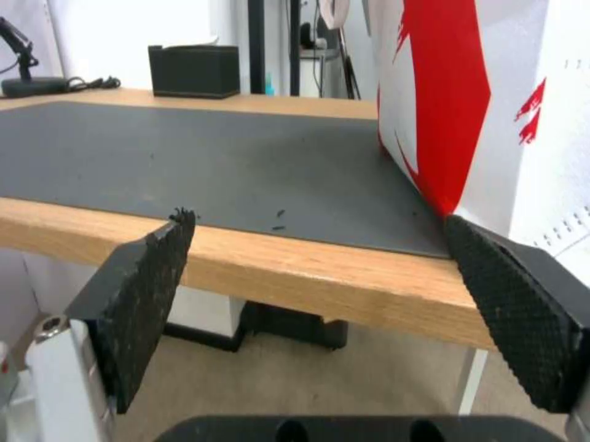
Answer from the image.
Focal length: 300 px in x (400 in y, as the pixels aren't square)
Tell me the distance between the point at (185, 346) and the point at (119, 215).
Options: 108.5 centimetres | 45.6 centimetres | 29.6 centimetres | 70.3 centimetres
108.5 centimetres
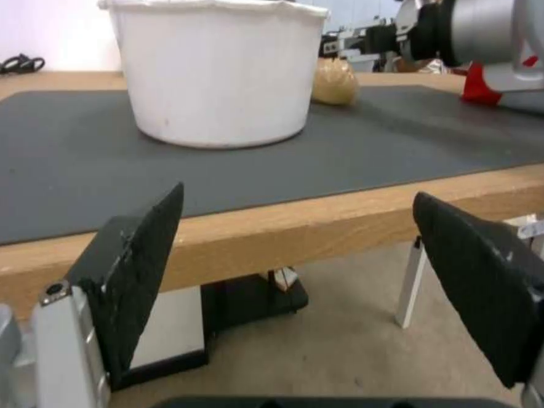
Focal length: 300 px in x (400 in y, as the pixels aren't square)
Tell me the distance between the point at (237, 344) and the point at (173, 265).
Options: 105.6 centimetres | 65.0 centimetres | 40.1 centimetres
105.6 centimetres
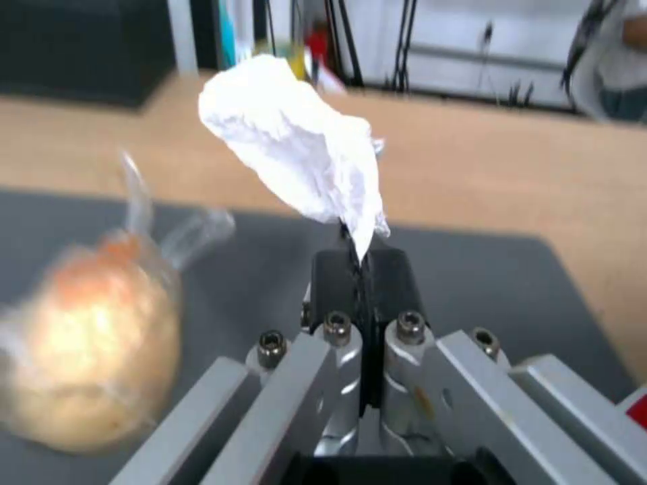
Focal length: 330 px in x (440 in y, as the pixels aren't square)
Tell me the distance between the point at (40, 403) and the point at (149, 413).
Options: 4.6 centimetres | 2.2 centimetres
4.6 centimetres
